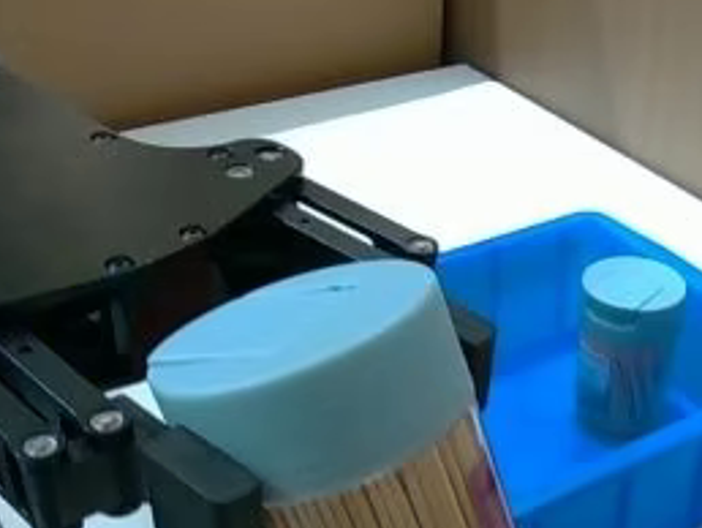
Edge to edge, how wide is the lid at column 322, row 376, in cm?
4.3cm
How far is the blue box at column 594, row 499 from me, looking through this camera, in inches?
16.7in
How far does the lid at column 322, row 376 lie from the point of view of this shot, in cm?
15.3cm
